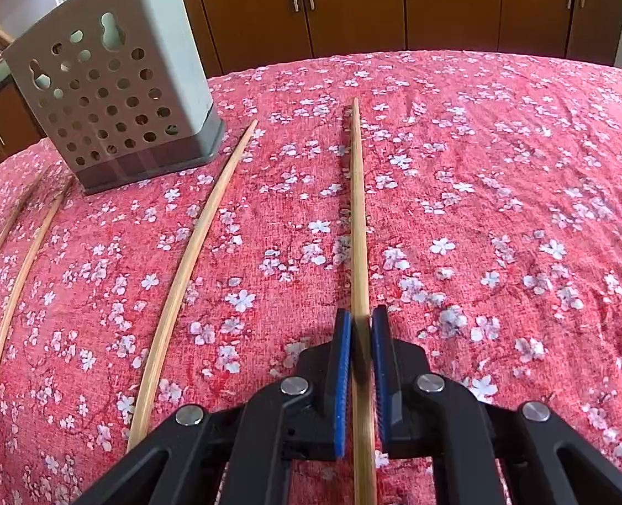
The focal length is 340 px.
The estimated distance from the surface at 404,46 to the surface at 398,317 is 136.6 cm.
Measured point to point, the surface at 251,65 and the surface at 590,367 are 143.0 cm apart.
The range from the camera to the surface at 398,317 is 13.0 cm.
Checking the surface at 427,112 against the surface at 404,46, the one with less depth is the surface at 427,112.
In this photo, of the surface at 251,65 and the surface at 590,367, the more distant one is the surface at 251,65.
